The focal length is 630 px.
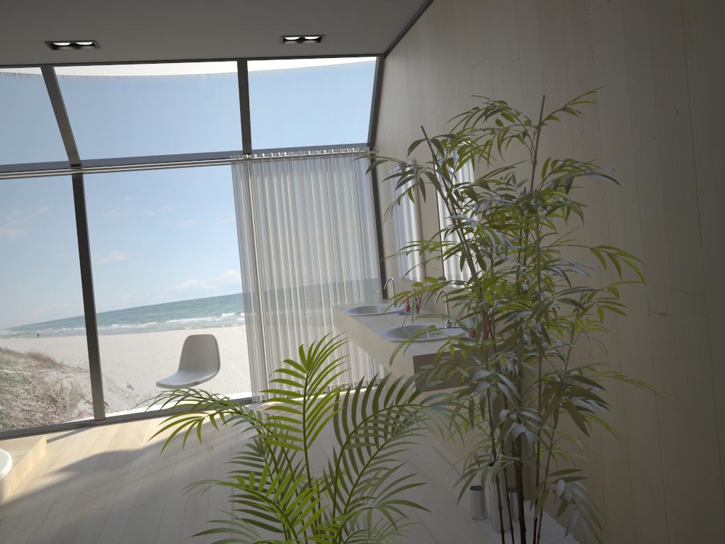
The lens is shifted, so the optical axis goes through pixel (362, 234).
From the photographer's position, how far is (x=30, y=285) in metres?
13.8

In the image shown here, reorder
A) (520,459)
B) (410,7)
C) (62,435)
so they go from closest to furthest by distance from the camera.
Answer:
(520,459) < (410,7) < (62,435)

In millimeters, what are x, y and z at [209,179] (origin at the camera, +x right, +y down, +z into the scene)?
(-3725, -1338, 15301)

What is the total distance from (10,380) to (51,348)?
996mm

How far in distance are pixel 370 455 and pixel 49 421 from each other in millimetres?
14438

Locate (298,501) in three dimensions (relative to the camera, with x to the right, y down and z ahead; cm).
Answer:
(-16, 68, 160)

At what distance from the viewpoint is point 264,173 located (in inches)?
207

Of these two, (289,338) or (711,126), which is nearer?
(711,126)

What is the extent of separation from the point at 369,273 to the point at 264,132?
10.7m

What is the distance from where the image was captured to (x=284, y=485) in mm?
1569

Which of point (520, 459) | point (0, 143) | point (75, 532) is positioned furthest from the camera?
point (0, 143)

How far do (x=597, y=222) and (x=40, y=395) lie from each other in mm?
14494

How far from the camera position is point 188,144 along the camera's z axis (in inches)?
599

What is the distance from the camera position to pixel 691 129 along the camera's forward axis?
180 centimetres

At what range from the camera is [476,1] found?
317 centimetres

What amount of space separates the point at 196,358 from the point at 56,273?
35.2ft

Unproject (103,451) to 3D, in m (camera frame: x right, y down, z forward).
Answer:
(-1.82, 1.52, 4.40)

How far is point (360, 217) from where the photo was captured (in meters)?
5.49

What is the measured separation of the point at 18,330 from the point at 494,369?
1420 centimetres

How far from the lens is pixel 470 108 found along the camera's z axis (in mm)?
3364

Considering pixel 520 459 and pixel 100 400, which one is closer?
pixel 520 459

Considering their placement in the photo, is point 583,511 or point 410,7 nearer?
point 583,511

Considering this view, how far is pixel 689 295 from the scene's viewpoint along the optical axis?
1862mm
